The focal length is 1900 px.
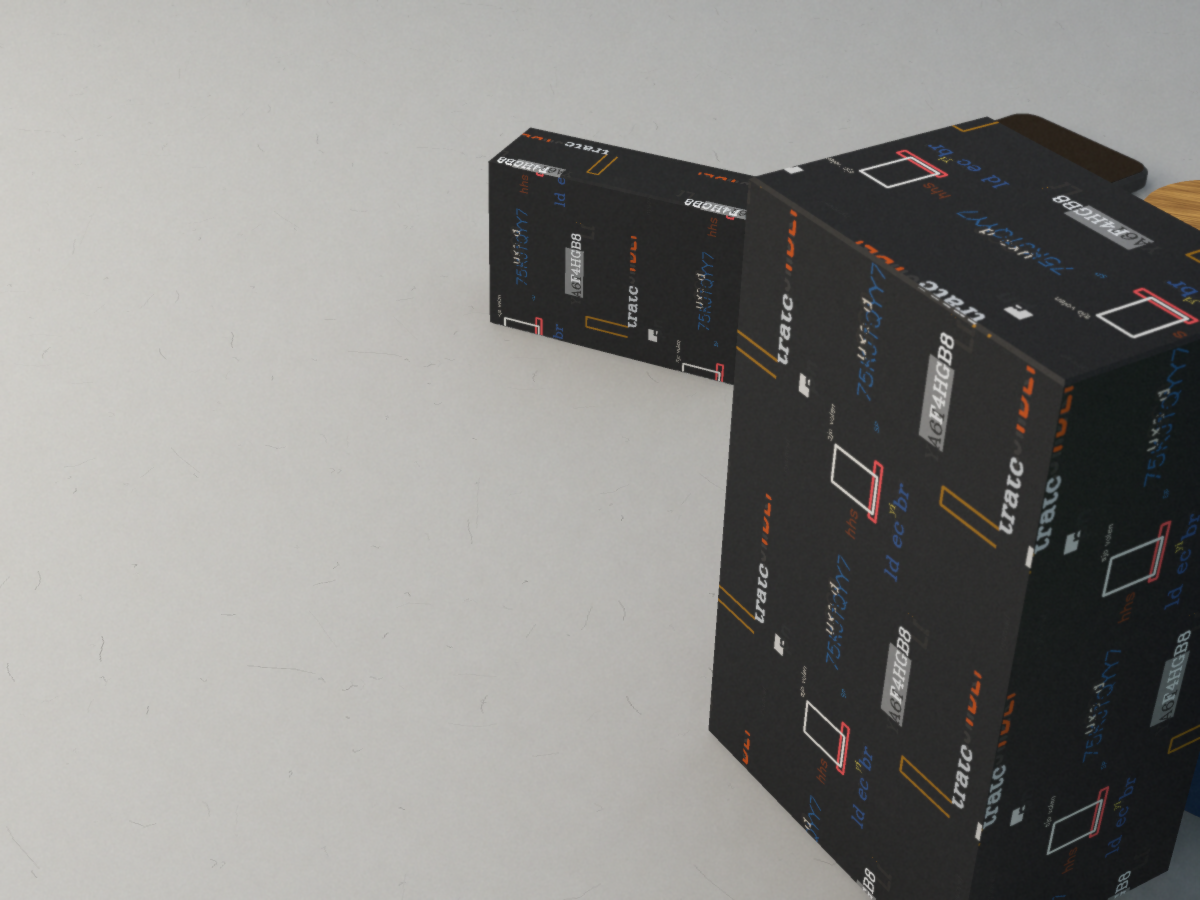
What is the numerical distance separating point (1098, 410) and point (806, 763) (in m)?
0.140

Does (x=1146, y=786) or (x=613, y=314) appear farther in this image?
(x=613, y=314)

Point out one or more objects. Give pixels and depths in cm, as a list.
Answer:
- box [965, 518]: 37.3 cm

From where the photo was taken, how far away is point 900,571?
397 mm

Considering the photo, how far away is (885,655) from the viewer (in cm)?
41.1

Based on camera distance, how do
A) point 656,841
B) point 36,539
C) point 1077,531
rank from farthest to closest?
1. point 36,539
2. point 656,841
3. point 1077,531

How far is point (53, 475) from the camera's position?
582 millimetres

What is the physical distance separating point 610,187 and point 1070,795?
27.8 centimetres

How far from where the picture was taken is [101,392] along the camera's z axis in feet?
2.041

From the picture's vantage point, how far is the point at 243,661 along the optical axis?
51.1 centimetres

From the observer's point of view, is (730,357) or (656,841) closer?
(656,841)

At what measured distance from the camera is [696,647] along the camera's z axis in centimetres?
52.1

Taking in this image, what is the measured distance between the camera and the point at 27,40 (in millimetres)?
871

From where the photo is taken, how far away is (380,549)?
555mm

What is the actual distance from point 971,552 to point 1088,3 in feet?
2.102

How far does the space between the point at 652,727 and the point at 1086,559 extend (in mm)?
157

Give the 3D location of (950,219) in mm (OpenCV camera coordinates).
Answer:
(72, -47, 390)

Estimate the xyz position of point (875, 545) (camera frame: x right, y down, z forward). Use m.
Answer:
(0.058, 0.020, 0.403)
